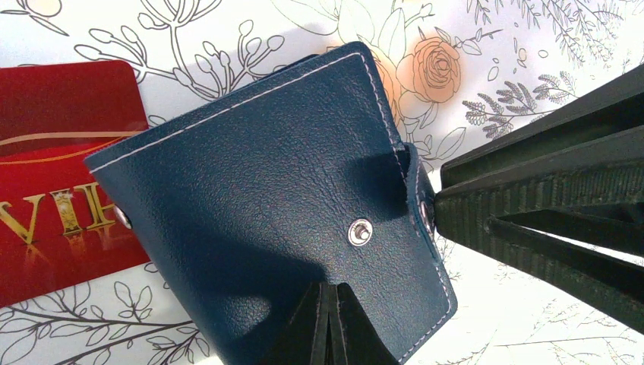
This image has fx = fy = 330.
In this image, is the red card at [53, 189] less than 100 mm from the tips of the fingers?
Yep
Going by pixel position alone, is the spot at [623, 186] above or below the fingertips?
In the 2D image, the spot at [623, 186] is above the fingertips.
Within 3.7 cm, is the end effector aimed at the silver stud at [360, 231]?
Yep
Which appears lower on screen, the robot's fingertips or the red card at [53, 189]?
The robot's fingertips are lower in the picture.
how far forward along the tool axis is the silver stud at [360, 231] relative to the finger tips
The approach-axis offset between the TCP and the silver stud at [360, 231] is 0.5 in.
